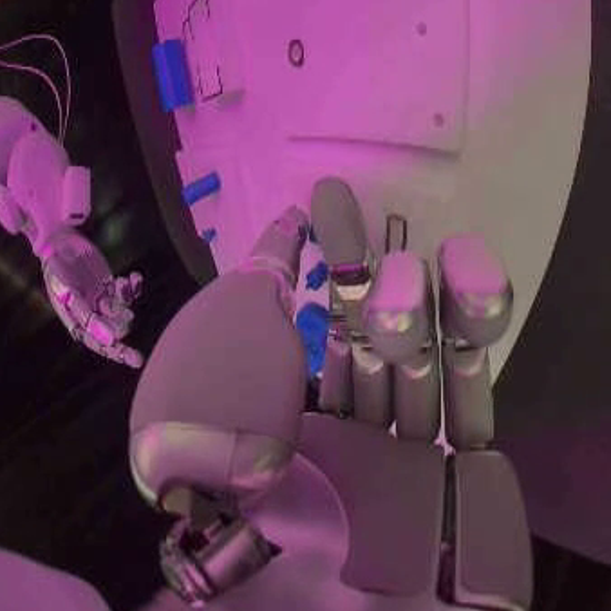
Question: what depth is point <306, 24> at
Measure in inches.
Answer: 3.7 in, roughly.

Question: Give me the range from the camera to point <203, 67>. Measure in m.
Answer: 0.151 m or so.

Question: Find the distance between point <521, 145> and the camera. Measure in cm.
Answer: I'd estimate 6.4 cm.

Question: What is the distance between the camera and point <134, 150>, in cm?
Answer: 46.8 cm.

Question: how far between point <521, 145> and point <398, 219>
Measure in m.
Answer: It comes to 0.065 m.

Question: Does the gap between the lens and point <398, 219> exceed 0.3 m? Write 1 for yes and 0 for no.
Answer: 0

